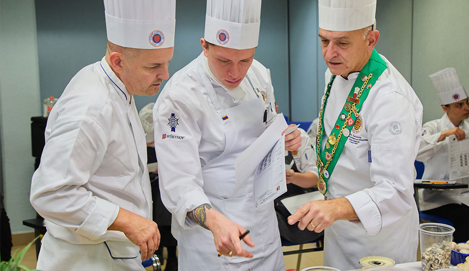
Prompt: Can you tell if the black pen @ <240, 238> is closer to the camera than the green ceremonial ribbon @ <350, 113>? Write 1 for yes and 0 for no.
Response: 1

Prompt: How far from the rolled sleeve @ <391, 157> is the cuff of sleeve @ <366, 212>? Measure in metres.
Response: 0.2 meters

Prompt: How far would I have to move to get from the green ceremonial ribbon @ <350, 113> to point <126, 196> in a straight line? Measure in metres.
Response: 1.0 meters

